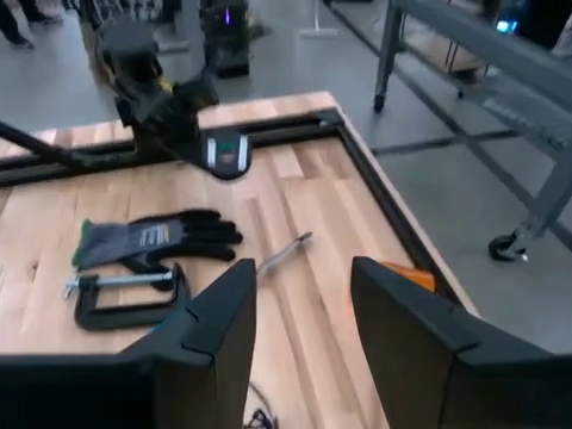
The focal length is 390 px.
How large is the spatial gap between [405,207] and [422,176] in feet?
4.601

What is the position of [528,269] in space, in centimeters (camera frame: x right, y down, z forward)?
(92.4, 21.2, 152.1)

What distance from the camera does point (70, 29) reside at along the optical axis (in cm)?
361.2

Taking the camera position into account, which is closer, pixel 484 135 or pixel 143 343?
pixel 143 343

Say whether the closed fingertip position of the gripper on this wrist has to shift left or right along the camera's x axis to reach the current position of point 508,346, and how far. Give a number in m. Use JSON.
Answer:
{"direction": "right", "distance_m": 0.030}

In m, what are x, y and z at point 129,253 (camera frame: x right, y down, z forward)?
(-0.229, 0.056, 0.549)

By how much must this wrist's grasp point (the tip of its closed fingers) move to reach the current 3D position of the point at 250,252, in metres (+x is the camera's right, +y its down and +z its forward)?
(-0.058, 0.038, 0.465)

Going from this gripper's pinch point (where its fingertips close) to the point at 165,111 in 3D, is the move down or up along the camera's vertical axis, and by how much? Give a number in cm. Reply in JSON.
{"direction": "up", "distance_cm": 15.3}

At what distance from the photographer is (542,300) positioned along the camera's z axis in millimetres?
1422

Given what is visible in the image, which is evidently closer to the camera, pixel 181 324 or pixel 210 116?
pixel 181 324

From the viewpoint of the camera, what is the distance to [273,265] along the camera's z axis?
1.831 ft

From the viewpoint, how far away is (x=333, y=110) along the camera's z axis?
83.1 cm

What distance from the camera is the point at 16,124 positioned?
2348 millimetres

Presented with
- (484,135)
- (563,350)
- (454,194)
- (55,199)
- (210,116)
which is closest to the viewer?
(55,199)

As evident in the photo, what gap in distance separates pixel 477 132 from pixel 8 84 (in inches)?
127.98

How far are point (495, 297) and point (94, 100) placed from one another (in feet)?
8.495

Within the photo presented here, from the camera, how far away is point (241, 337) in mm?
81

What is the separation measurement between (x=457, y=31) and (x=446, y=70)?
25.0 cm

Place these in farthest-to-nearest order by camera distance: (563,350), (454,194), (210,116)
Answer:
(454,194) → (563,350) → (210,116)

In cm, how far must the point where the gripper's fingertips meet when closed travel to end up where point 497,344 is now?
5.6

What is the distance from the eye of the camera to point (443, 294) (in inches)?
19.88

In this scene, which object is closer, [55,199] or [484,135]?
[55,199]

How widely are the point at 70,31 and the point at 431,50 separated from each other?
3.355 meters

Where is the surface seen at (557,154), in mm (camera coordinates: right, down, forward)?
(892, -199, 1314)

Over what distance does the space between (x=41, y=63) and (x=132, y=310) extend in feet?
11.157

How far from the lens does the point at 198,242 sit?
565 mm

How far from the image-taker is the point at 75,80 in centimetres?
279.5
